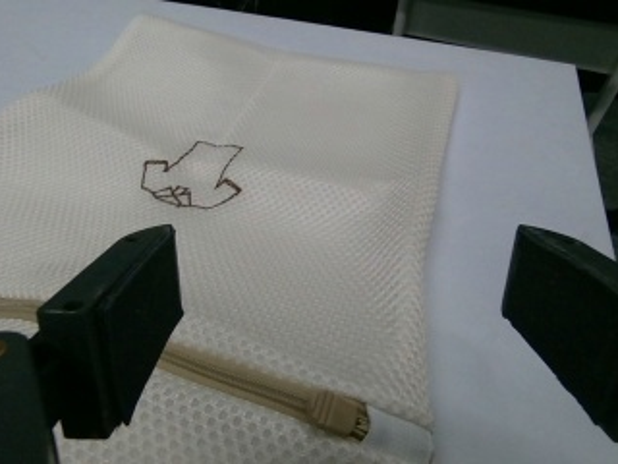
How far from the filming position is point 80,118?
11.26 inches

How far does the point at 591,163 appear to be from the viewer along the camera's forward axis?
27.9 cm

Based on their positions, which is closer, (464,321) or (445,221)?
(464,321)

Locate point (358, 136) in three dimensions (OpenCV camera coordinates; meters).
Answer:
(0.034, -0.065, 0.288)

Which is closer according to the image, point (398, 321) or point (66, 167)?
point (398, 321)

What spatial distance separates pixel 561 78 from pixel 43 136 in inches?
16.21

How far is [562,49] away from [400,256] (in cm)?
135.3

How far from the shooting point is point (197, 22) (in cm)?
42.3

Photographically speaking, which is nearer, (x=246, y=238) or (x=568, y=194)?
(x=246, y=238)

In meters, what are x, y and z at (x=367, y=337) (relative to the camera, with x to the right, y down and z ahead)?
(0.025, 0.045, 0.181)

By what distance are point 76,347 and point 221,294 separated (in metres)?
0.128

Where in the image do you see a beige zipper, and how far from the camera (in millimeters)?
(263,381), 160 millimeters

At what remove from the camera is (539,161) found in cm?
27.7

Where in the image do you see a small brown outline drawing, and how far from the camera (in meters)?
(190,176), 0.249 meters

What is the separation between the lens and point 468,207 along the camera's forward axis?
0.797 ft

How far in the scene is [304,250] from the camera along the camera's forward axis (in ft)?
0.707

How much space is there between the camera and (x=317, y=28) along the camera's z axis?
419 mm

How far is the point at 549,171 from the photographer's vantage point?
27.1cm
